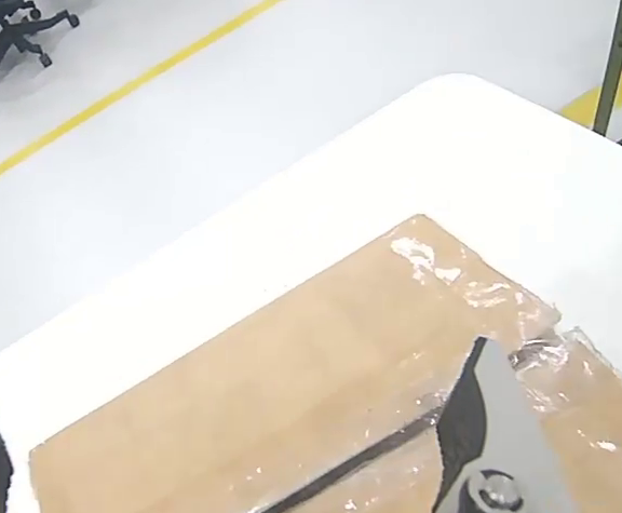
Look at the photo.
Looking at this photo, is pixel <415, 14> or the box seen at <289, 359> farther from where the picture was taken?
pixel <415, 14>
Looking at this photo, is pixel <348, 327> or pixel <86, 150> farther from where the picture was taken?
pixel <86, 150>
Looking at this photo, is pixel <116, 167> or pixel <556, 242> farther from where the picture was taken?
pixel <116, 167>
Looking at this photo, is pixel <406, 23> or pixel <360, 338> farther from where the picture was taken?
pixel <406, 23>
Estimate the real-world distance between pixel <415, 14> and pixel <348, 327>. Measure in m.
around 2.0 m
